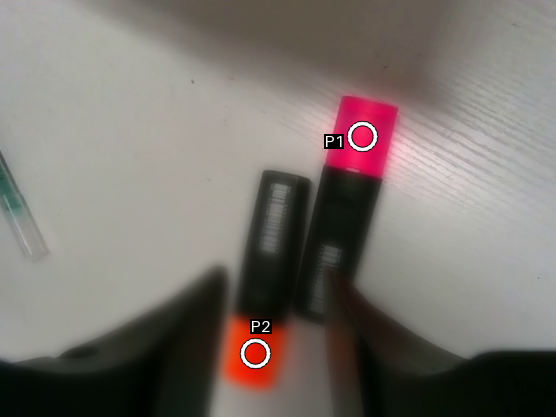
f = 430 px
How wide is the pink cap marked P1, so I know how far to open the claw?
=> 2.4cm
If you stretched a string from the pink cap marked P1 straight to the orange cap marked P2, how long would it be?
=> 11.4cm
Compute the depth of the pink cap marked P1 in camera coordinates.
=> 18.5cm
